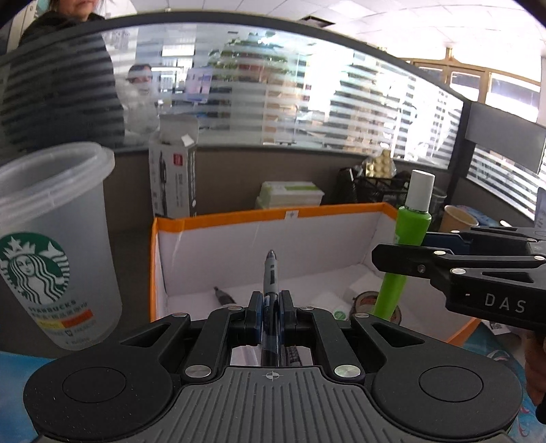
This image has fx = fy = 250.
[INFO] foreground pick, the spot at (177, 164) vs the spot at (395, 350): the spot at (395, 350)
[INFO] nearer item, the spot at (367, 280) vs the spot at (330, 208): the spot at (330, 208)
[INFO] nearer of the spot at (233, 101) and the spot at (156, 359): the spot at (156, 359)
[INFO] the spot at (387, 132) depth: 452mm
